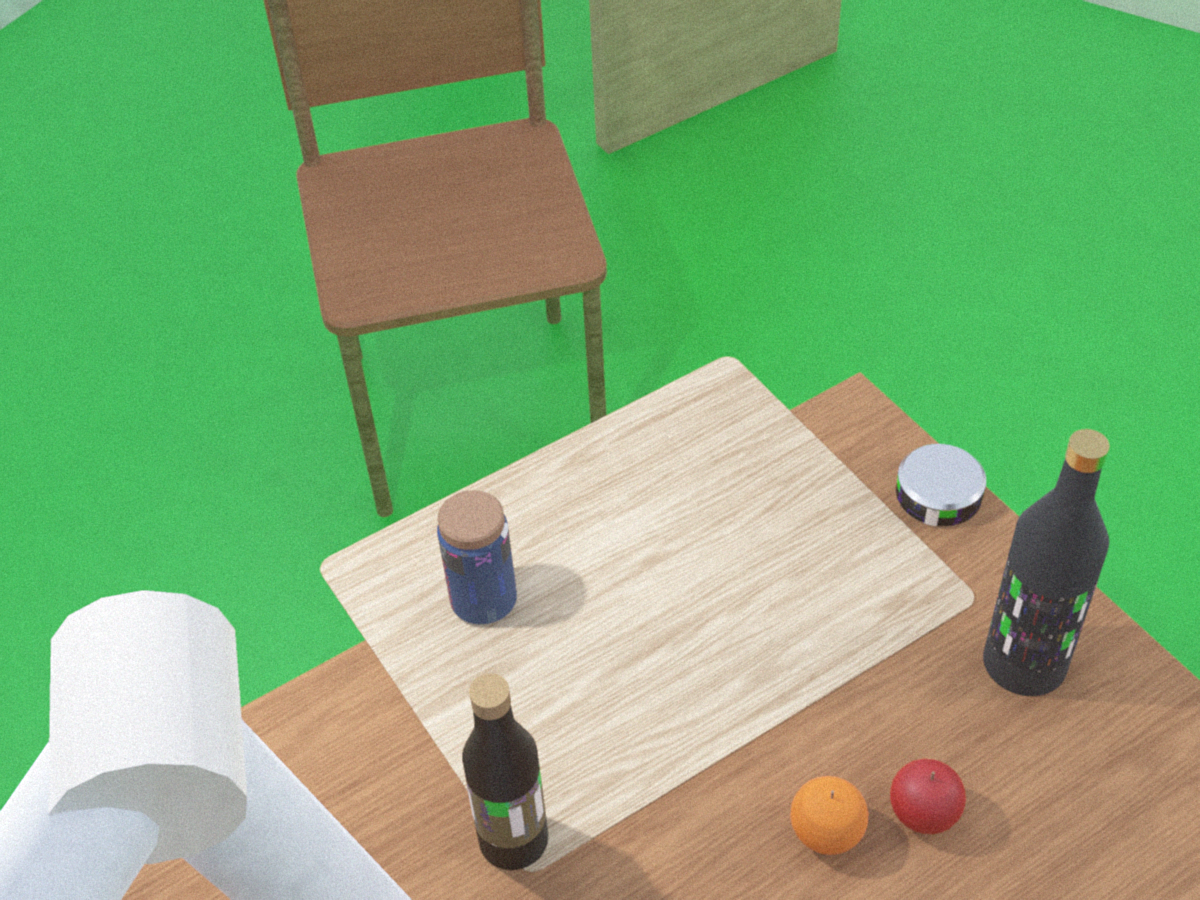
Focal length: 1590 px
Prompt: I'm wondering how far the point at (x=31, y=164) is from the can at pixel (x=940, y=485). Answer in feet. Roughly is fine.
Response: 8 ft.

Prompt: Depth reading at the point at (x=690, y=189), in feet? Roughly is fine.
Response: 11 ft.

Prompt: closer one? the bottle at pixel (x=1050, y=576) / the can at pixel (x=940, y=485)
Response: The bottle.

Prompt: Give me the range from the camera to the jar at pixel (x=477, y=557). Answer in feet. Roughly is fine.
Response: 5 ft.

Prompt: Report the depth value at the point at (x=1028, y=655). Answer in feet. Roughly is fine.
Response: 5 ft.

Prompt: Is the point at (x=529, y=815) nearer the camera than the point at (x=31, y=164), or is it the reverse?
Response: The point at (x=529, y=815).

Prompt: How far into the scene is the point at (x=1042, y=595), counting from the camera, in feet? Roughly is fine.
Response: 4 ft.

